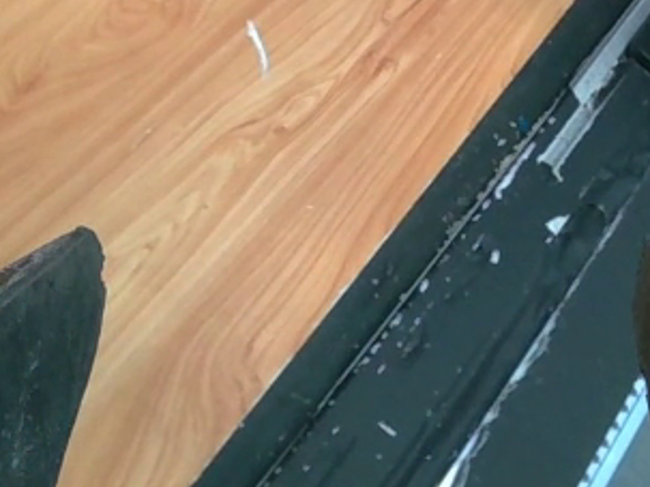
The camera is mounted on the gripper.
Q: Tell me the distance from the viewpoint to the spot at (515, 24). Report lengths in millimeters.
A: 522
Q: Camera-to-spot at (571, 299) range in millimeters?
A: 475
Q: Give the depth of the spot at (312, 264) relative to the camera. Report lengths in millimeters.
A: 440
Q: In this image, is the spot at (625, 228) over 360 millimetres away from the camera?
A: Yes.
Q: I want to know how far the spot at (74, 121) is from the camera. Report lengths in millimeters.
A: 426
